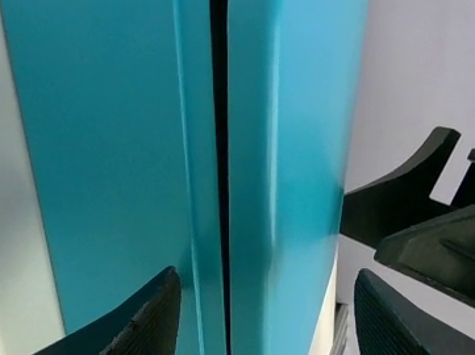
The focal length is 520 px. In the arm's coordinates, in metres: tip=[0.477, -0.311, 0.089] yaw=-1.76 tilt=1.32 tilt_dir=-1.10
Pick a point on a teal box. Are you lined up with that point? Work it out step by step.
Teal box: pixel (184, 49)
Spot straight below the gripper: (261, 278)
Gap right in the image ≈ -0.015 m
Gap up in the image ≈ 0.062 m
Image right, in the arm's axes = (cos(yaw), sin(yaw)) = (cos(-1.76), sin(-1.76)) = (-0.188, -0.982)
Image up, in the arm's axes = (-sin(yaw), cos(yaw)) = (0.982, -0.188)
Move = gap right × image right + gap up × image up = -0.015 × (-0.188, -0.982) + 0.062 × (0.982, -0.188) = (0.064, 0.003) m
Target = tip + move = (0.477, -0.311) + (0.064, 0.003) = (0.541, -0.308) m
Distance to move = √(0.064² + 0.003²) = 0.064 m
Lined up (within 0.02 m)? 0.064 ≥ 0.02, so no
